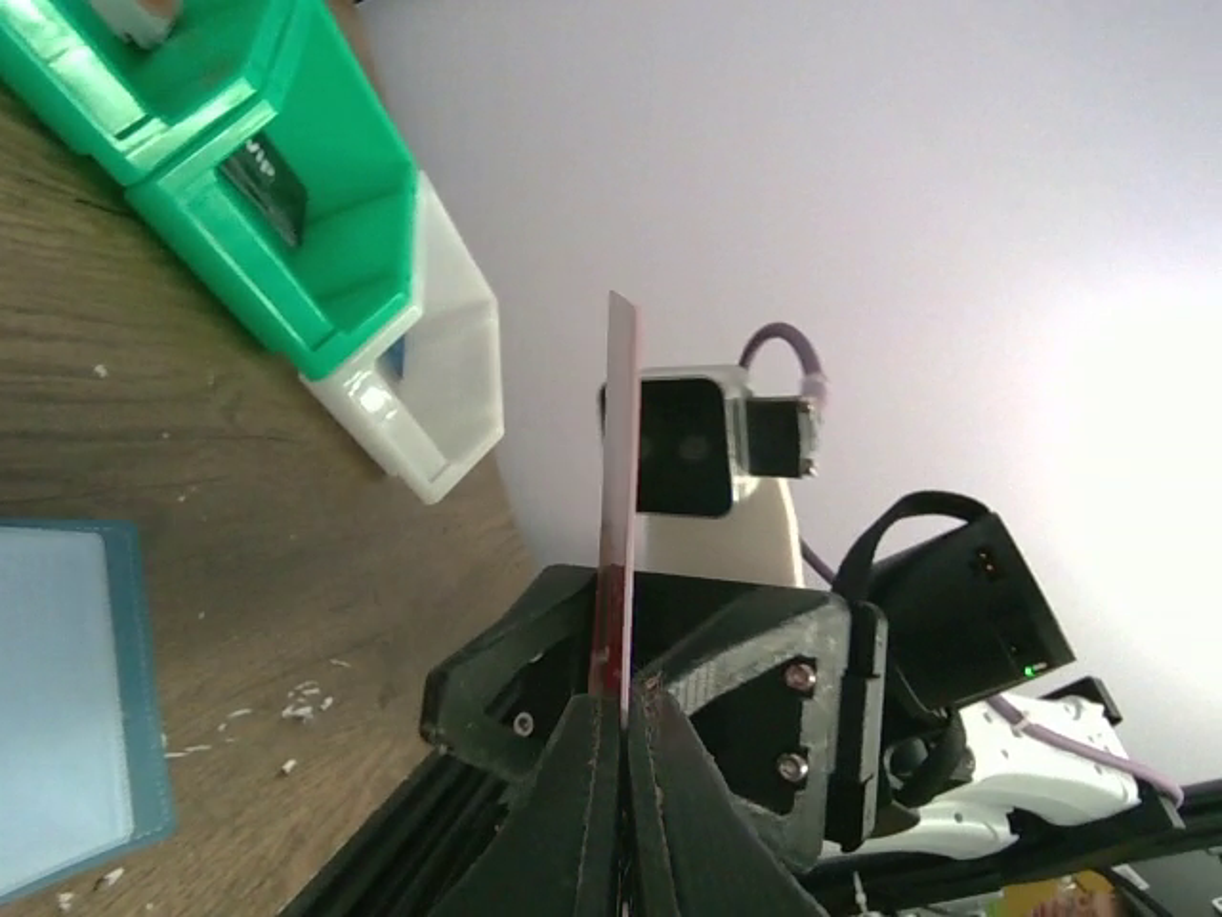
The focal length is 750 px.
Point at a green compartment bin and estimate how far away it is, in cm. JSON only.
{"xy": [354, 297], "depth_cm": 40.8}
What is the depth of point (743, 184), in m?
0.729
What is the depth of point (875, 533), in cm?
27.6
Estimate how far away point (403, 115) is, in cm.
77.9
